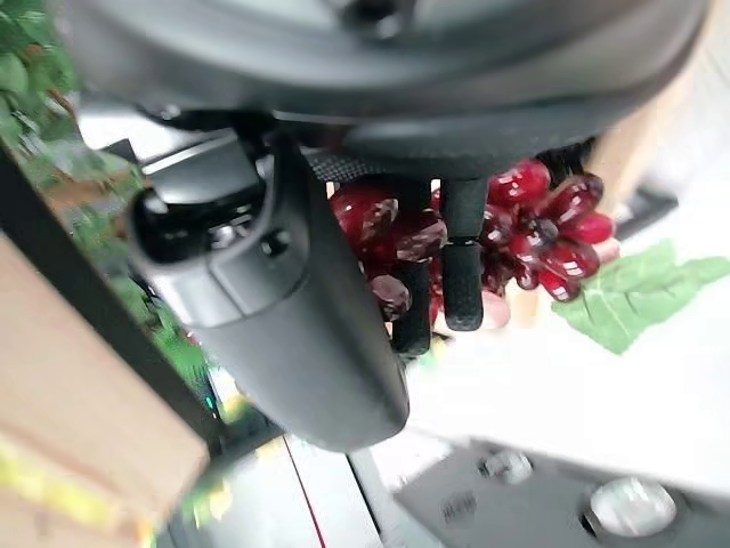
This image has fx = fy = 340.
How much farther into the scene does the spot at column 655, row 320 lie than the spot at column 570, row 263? 2.1 centimeters
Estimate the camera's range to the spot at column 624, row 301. 15.4 centimeters
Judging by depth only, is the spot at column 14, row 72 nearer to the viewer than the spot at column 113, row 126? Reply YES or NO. NO
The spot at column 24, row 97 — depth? 12.3 centimeters
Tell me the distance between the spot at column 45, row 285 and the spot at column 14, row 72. 8.0 centimeters
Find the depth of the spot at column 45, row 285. 10.9 centimeters
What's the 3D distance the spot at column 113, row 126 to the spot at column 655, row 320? 20.3 centimeters
